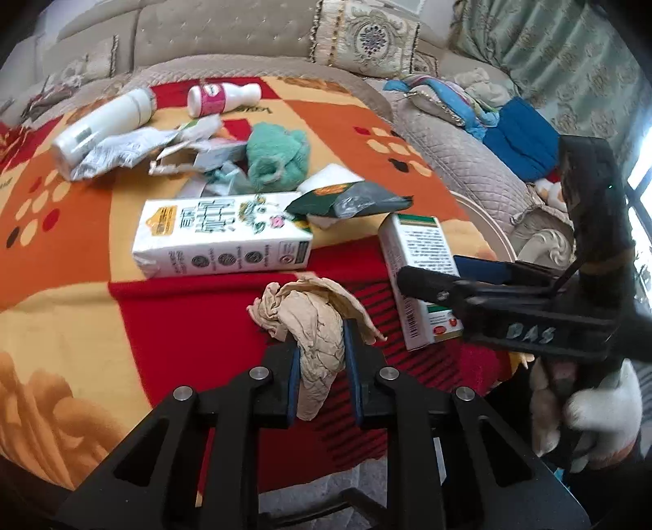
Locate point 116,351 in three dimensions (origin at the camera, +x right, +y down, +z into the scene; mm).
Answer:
(-134, 55, 115)

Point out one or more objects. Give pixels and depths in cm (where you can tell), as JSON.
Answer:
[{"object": "dark foil bag", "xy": [350, 201], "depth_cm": 14.7}, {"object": "green cloth", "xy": [275, 157], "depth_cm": 18.7}, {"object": "crumpled brown paper ball", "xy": [313, 326], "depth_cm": 10.8}, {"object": "small pink bottle", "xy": [222, 97], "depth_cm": 27.3}, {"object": "long milk carton", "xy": [222, 236], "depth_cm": 14.0}, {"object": "white bottle", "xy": [102, 124]}]

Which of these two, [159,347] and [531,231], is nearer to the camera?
[159,347]

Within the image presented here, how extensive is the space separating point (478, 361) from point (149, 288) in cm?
26.1

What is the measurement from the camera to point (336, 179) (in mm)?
209

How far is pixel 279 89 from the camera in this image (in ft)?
1.33

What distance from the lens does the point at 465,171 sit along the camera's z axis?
790mm

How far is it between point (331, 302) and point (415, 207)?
0.19 meters

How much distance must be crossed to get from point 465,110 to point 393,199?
3.718ft

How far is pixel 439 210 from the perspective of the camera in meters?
0.28

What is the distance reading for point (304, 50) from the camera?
1.09 meters

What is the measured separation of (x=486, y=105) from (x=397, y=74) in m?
0.61

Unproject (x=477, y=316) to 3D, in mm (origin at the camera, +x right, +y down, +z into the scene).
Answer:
(64, 21, 88)

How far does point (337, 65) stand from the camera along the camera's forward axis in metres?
1.12

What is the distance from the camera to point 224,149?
0.570 ft

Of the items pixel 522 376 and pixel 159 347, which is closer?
pixel 159 347

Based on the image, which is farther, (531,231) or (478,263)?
(531,231)

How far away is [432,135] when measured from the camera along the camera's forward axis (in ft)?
3.03
